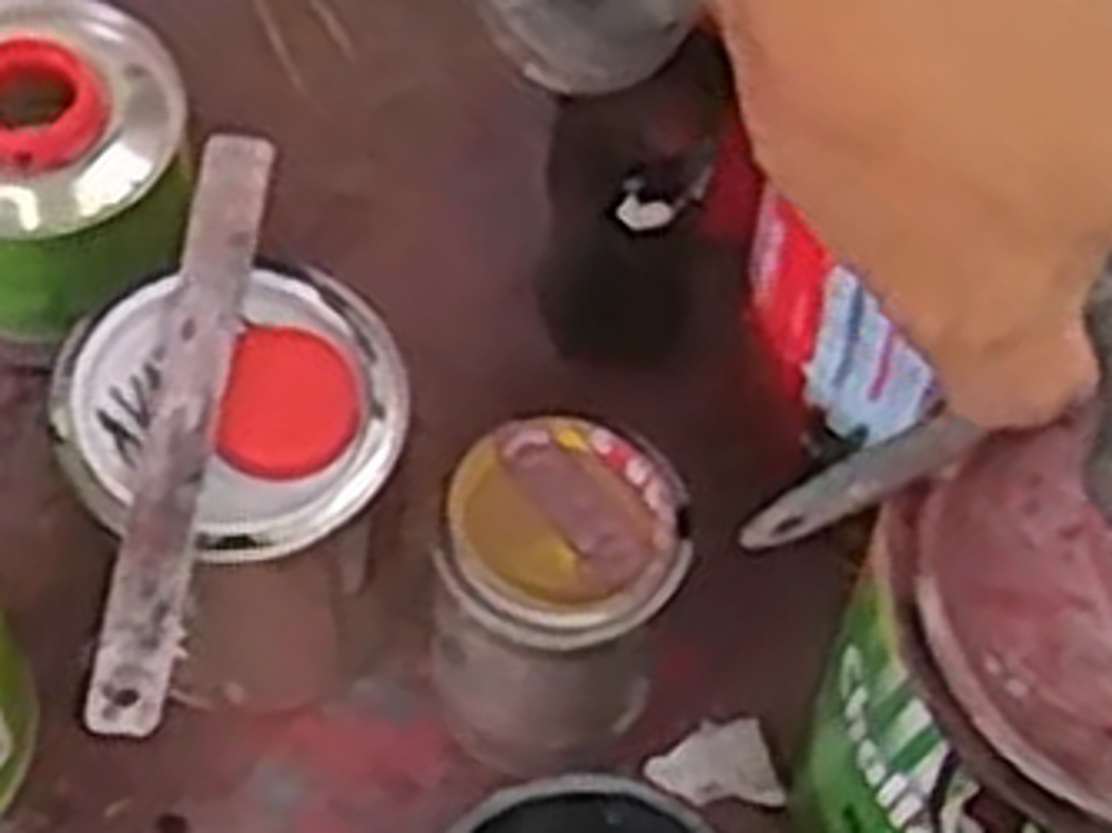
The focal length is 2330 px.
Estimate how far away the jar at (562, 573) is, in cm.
71.5
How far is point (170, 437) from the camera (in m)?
0.667
